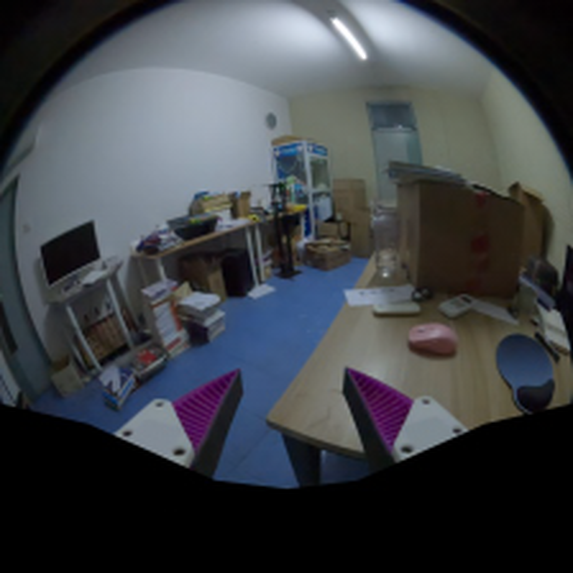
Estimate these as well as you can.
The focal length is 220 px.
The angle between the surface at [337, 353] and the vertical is 90 degrees.
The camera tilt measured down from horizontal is 24 degrees.
